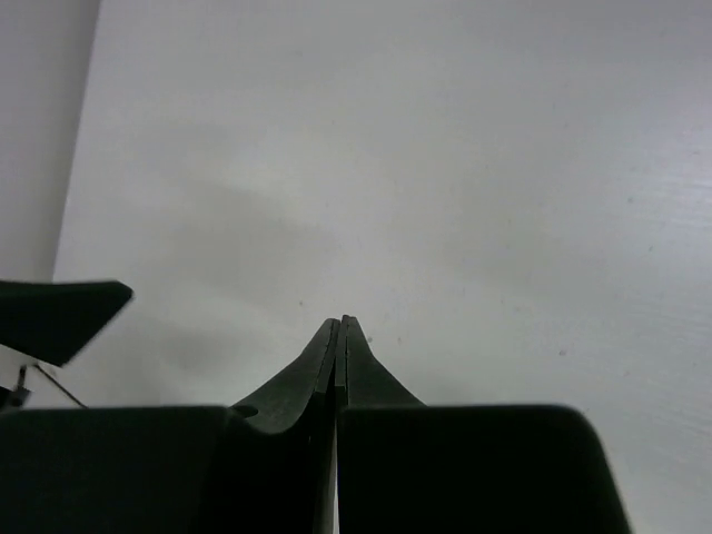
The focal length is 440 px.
### the spot at 185,342 further than 26 cm from cam
Options: Yes | No
Yes

### Range to the spot at 636,249?
Options: 111.3 cm | 50.7 cm | 23.1 cm
23.1 cm

### Could you estimate how far the spot at 681,384 is from the camera?
Options: 6.5 cm | 21.7 cm | 3.5 cm | 11.8 cm
21.7 cm

### How much distance separates the camera from the spot at 366,279?
Options: 10.9 cm | 6.3 cm | 32.5 cm | 18.8 cm
32.5 cm

